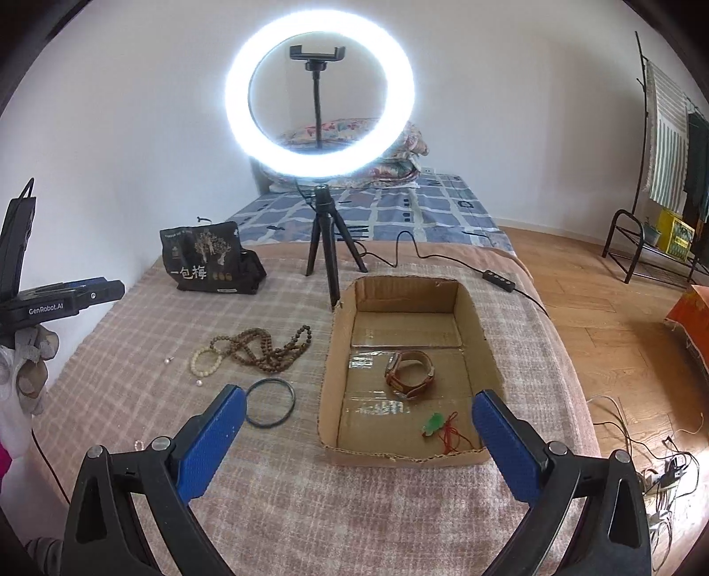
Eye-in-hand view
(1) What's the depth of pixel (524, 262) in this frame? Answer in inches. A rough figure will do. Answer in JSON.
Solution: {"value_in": 47}
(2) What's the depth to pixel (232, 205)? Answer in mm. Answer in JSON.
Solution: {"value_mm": 1012}
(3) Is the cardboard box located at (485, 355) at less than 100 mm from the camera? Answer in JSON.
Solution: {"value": false}
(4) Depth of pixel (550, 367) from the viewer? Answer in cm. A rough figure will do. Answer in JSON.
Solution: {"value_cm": 31}
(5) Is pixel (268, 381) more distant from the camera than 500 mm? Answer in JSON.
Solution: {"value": false}
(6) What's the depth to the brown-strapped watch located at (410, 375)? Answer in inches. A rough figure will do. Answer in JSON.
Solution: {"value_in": 13}
